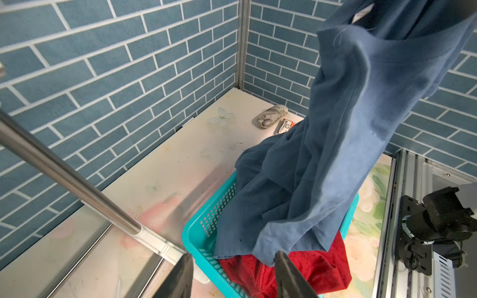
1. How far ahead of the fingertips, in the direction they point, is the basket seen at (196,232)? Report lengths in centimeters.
18.8 cm
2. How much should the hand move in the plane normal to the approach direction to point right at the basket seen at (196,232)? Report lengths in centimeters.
7.9 cm to the left; 20.0 cm down
